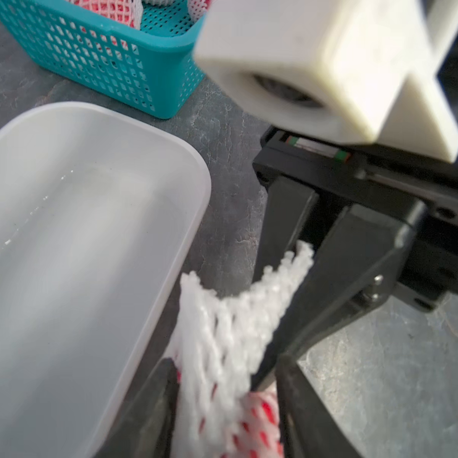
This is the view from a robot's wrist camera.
Input: how far do the fingers have to go forward to get to the white tub at 11,237
a: 5.8 cm
b: 18.2 cm
c: 8.5 cm
d: 12.4 cm
Output: d: 12.4 cm
Input: In order to align with the white tub at 11,237, should the arm translate left or right?
a: left
b: right
Output: a: left
